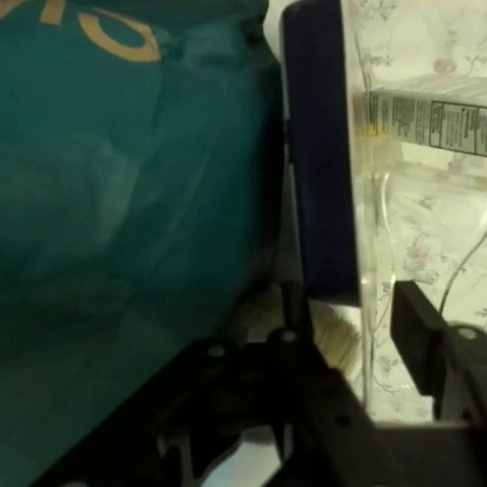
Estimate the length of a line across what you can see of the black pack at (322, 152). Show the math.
True size ≈ 2.0 cm
Opposite edges: (286, 155), (349, 151)
Size in pixels = √((349 − 286)² + (155 − 151)²) = 63 px
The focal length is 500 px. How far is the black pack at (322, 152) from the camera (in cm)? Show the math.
Depth = focal length × true size ÷ size in pixels = 500 × 2.0 ÷ 63 = 15.9 cm
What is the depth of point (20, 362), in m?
0.116
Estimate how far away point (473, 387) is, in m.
0.097
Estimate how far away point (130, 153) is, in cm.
12.6
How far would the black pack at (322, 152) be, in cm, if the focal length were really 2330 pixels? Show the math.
Depth = focal length × true size ÷ size in pixels = 2330 × 2.0 ÷ 63 = 74.0 cm
